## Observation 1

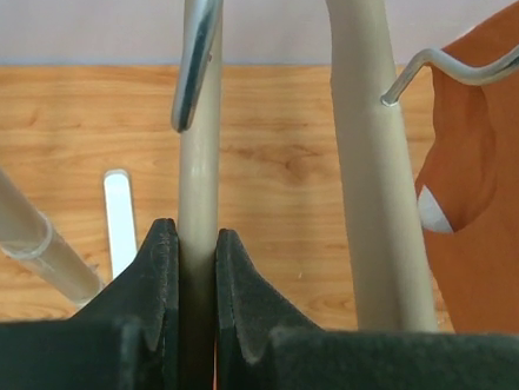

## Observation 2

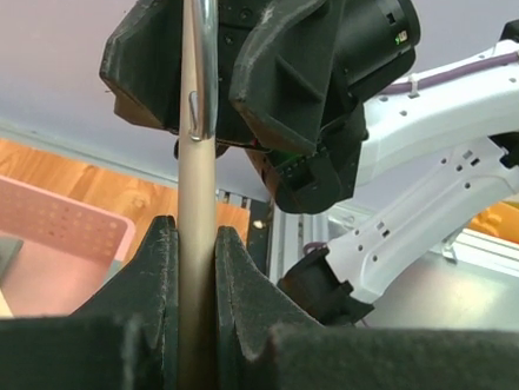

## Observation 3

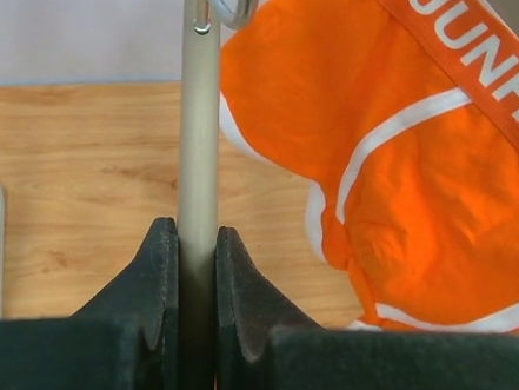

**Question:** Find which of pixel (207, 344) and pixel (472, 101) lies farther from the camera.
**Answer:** pixel (472, 101)

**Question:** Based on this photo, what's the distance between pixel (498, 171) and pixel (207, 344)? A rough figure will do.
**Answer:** ~183 millimetres

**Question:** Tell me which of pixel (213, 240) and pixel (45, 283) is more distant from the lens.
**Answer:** pixel (45, 283)

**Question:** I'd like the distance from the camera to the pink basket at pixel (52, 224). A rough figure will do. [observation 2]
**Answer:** ~599 millimetres

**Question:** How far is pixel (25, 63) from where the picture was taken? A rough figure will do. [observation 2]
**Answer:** ~758 millimetres

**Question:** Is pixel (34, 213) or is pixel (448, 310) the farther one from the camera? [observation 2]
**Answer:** pixel (448, 310)

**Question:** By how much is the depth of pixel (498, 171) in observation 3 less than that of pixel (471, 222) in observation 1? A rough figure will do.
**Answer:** 172 millimetres

